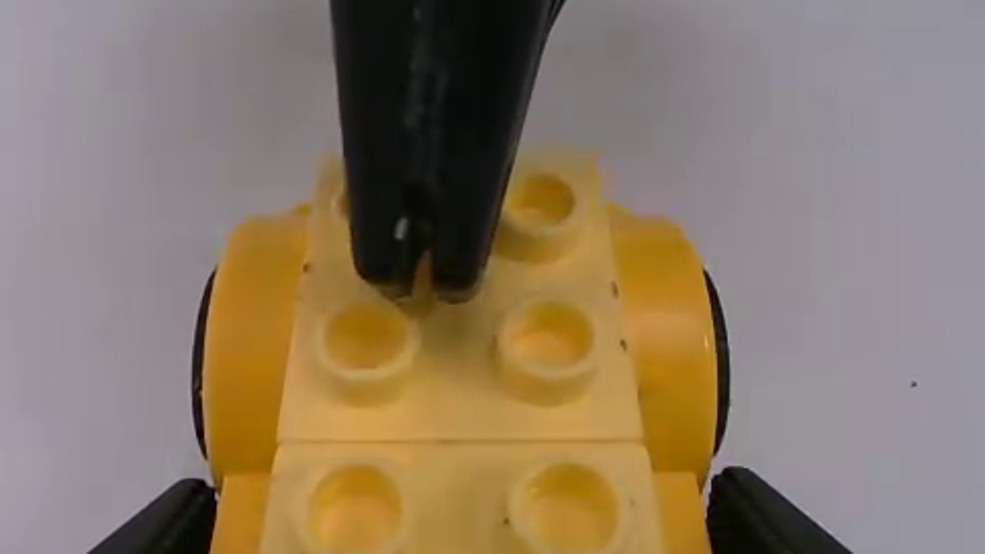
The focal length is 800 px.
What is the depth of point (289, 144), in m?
0.146
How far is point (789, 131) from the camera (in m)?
0.151
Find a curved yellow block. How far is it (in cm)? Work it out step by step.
Pixel: (661, 274)
Opposite edges: (653, 218), (689, 471)
Size in the image = sqrt((689 - 653)^2 + (471 - 218)^2) = 256 px
True size: about 2.8 cm
Depth = focal length * true size / size in the image = 800 * 2.8 / 256 = 8.8 cm
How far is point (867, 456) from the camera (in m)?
0.111
